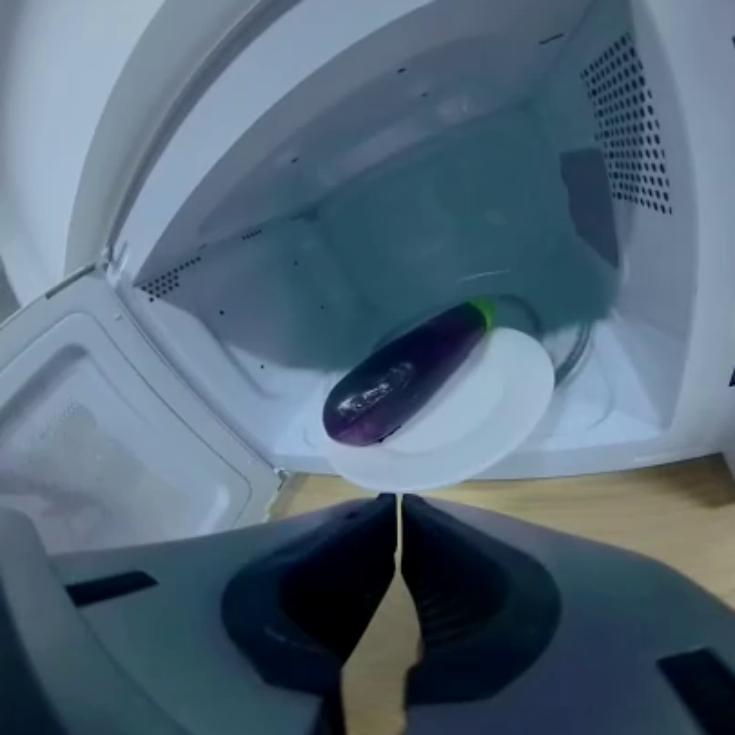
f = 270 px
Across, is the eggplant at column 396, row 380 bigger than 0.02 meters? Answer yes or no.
yes
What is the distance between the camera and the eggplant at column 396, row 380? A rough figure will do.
Roughly 0.16 meters from the viewpoint.
